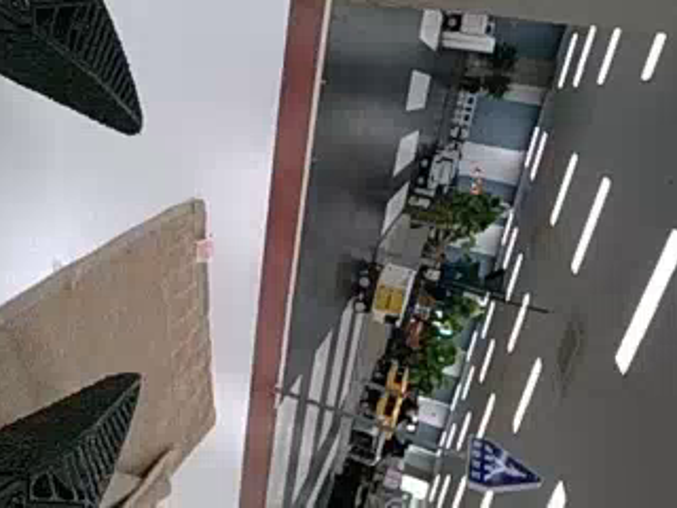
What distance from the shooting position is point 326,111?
3.266 m

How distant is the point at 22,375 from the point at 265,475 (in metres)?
4.263

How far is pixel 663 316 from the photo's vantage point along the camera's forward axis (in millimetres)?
3538

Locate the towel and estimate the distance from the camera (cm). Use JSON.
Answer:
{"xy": [111, 318], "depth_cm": 36.9}

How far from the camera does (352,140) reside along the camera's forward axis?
413.0cm

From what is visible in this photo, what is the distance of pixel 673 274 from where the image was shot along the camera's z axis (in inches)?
140.11

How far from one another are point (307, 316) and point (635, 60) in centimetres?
537.2

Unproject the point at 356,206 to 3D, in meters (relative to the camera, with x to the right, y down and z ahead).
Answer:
(0.186, -0.507, 4.888)

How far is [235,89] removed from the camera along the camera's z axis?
474 mm

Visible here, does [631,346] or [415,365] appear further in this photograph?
[415,365]

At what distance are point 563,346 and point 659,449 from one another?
2.709 meters

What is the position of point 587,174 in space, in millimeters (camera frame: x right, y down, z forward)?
(3698, -1184, 6884)

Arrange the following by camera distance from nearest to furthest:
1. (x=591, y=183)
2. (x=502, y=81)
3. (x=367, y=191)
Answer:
1. (x=367, y=191)
2. (x=591, y=183)
3. (x=502, y=81)

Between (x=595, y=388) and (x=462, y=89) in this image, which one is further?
(x=462, y=89)

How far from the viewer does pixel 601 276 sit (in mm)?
5126

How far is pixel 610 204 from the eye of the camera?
549.1 cm

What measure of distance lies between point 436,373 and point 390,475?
2.388m

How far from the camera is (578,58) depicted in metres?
9.655
